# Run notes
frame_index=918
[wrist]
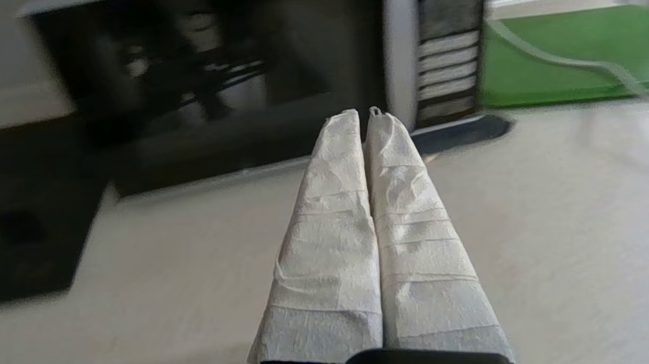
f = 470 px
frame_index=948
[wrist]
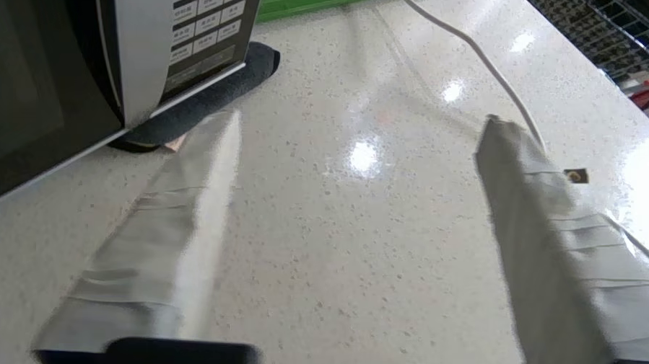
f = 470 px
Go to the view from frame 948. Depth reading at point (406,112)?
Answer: 49.6cm
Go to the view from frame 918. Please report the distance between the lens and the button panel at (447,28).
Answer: 52.3cm
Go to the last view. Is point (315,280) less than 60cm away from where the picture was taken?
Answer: yes
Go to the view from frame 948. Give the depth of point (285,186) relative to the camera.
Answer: 41.1cm
